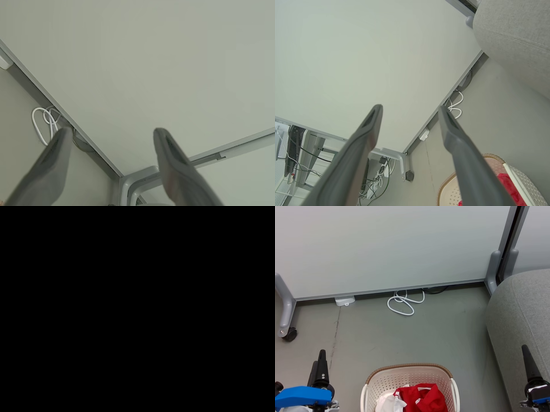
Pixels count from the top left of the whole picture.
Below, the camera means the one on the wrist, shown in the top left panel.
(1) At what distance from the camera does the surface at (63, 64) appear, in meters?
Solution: About 0.710 meters.
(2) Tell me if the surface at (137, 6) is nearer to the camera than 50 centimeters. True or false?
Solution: False.
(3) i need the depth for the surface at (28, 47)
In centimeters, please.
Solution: About 68.3 centimeters.
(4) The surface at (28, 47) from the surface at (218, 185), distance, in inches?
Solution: About 37.0 inches.
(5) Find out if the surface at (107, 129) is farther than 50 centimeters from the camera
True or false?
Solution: True.
